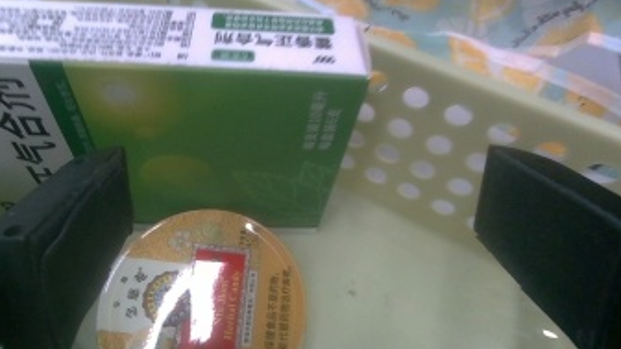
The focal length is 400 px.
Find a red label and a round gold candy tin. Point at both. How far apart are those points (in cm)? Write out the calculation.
Red label: pixel (209, 340), depth: about 12.8 cm
Round gold candy tin: pixel (204, 300), depth: about 13.6 cm
Difference in the image plane: about 1.1 cm
Depth difference = 13.6 - 12.8 = 0.8 cm
Distance = sqrt(difference in the image plane^2 + depth difference^2) = sqrt(1.1^2 + 0.8^2) = 1.4 cm
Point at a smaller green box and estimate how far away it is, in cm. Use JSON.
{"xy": [19, 84], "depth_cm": 10.8}
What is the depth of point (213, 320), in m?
0.13
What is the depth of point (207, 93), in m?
0.11
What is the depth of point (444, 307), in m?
0.16
